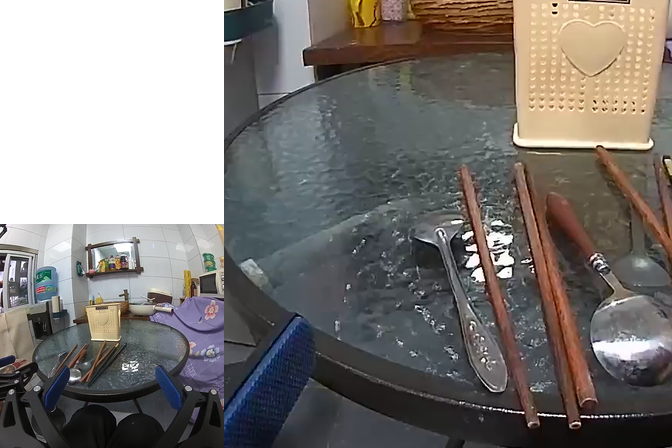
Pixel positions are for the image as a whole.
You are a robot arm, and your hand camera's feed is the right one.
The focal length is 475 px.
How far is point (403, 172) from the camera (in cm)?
40.0
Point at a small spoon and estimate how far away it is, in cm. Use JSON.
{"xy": [639, 268], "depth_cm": 26.1}
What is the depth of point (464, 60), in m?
0.81
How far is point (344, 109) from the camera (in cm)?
56.5
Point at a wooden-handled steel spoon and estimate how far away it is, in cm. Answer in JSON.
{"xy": [631, 338], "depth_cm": 21.6}
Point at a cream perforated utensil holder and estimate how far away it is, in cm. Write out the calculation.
Location: (591, 64)
Opposite edges: (515, 60), (660, 64)
Span in the image = √((660 - 515)² + (64 - 60)²) = 145 px
True span ≈ 13.1 cm
Depth = focal length × true span / span in the image = 475 × 13.1 / 145 = 42.9 cm
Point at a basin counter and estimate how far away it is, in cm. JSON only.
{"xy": [459, 6], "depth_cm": 96.2}
